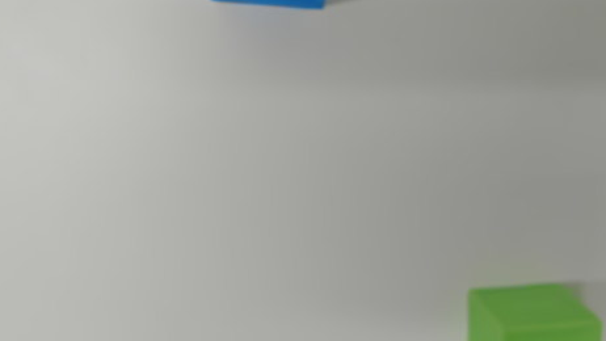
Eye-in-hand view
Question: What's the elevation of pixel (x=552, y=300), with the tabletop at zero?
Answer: Approx. 2.4 centimetres

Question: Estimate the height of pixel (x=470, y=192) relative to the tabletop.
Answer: Approx. 0.0 centimetres

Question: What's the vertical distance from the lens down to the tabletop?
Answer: Approx. 38.0 centimetres

